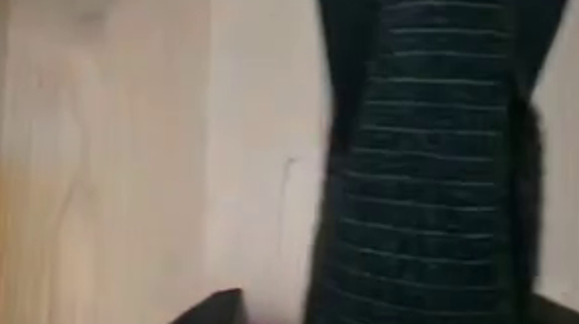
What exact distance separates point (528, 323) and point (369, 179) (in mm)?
27

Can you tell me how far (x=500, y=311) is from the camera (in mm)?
69

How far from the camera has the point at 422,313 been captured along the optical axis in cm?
6.9

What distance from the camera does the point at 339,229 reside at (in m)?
0.073

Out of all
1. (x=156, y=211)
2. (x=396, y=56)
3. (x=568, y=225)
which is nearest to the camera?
(x=396, y=56)

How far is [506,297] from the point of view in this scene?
0.227ft

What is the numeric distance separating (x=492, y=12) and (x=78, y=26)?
9.60 inches

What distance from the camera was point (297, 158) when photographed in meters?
0.251

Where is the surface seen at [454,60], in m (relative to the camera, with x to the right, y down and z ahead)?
(0.017, -0.010, 0.066)

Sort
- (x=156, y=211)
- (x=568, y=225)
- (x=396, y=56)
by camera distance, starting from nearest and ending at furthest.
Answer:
1. (x=396, y=56)
2. (x=568, y=225)
3. (x=156, y=211)

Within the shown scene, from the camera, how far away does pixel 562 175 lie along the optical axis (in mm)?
230

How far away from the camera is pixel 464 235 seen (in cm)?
6.8

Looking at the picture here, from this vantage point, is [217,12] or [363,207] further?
[217,12]

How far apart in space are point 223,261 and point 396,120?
190 mm

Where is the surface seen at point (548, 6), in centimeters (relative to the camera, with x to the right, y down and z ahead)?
(2.7, -1.6, 6.6)

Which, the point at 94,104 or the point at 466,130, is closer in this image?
the point at 466,130

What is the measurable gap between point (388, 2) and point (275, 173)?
0.188 metres

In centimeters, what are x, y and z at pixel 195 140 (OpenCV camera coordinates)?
(-3.7, -0.8, 26.1)

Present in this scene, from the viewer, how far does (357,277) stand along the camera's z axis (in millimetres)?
72

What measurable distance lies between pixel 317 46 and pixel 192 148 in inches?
2.52

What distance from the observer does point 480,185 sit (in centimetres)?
6.8

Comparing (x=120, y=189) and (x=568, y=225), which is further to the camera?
(x=120, y=189)

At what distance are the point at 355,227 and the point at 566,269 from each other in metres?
0.180
